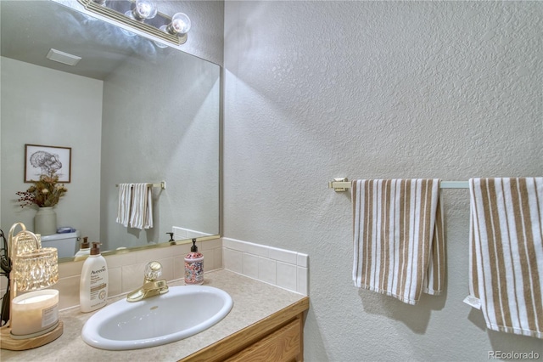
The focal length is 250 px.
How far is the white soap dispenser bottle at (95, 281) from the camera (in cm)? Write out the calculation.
Edges: (95, 242), (92, 311)
Physical span: about 24.9 cm
Span in the image = sqrt((95 - 92)^2 + (311 - 242)^2) = 69 px
Depth = focal length * physical span / span in the image = 250 * 24.9 / 69 = 90.2 cm
